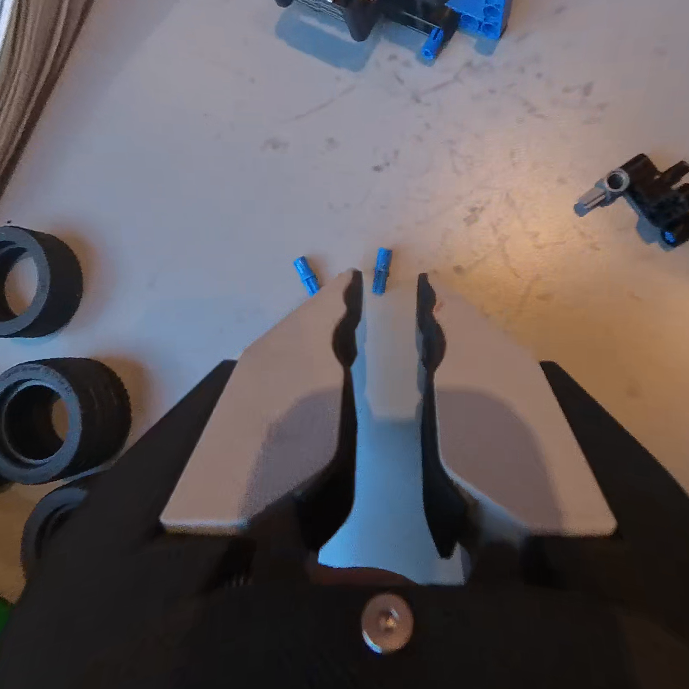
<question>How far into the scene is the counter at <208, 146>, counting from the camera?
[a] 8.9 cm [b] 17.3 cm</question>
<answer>[b]</answer>
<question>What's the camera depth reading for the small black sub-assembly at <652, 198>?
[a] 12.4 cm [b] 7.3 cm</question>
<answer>[a]</answer>
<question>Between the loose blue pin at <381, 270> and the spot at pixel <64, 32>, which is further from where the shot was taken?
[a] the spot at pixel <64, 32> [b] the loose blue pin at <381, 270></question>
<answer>[a]</answer>
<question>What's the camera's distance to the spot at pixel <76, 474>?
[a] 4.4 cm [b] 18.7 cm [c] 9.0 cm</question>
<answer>[b]</answer>
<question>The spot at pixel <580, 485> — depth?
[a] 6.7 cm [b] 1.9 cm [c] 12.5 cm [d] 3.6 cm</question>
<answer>[a]</answer>
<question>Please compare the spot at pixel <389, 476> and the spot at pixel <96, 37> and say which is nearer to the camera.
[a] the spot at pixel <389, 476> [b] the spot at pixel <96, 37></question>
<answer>[a]</answer>
